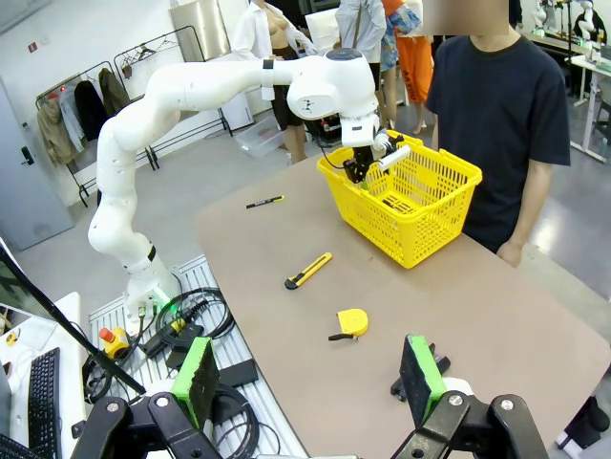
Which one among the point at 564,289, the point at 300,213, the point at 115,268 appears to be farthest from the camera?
the point at 115,268

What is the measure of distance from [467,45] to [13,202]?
4323 millimetres

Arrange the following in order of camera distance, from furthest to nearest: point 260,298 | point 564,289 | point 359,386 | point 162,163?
point 162,163, point 564,289, point 260,298, point 359,386

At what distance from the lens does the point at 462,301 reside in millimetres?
675

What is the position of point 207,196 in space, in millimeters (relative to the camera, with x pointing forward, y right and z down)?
(3229, -885, -418)

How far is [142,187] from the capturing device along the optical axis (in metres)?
3.93

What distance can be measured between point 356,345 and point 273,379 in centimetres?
18.8

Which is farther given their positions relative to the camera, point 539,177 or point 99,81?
point 99,81

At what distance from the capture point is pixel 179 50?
11.851ft

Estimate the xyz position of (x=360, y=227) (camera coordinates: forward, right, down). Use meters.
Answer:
(0.913, 0.159, -0.035)

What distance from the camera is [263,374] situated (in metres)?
0.71

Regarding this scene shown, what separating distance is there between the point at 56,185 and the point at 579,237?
207.86 inches

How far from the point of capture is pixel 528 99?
63.2 cm

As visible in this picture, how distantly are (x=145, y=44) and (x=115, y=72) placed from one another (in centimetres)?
48.6

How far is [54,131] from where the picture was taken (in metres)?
3.03

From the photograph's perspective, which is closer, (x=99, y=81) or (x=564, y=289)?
(x=564, y=289)

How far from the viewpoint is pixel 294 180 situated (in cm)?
126.3

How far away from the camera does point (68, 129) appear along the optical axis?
3.17m

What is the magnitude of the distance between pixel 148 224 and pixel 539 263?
10.531ft

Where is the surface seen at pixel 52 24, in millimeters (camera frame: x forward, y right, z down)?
(2699, -2880, -2502)

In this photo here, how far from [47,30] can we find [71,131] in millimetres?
1360

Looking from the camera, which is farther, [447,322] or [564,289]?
[564,289]

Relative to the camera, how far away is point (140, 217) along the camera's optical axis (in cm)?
333.0
